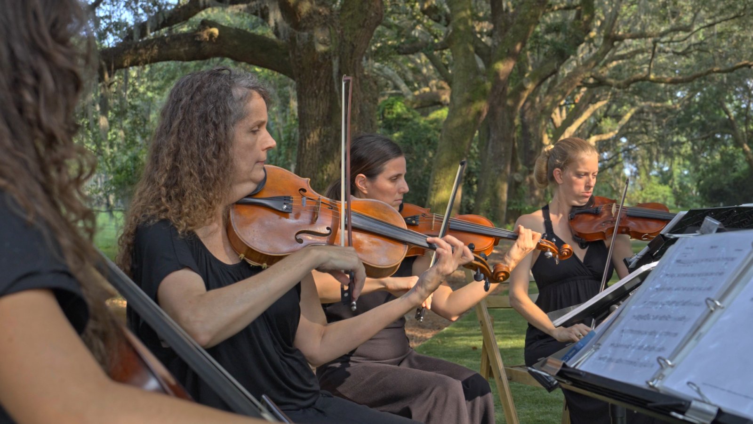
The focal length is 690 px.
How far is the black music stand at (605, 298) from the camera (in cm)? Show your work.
Opposite edges: (555, 324), (657, 261)
Real size ≈ 43.0 cm
Apparent size = √((657 - 555)² + (324 - 261)²) = 120 px
Distance from the camera = focal length · real size / apparent size = 690 · 43.0 / 120 = 247.2 cm
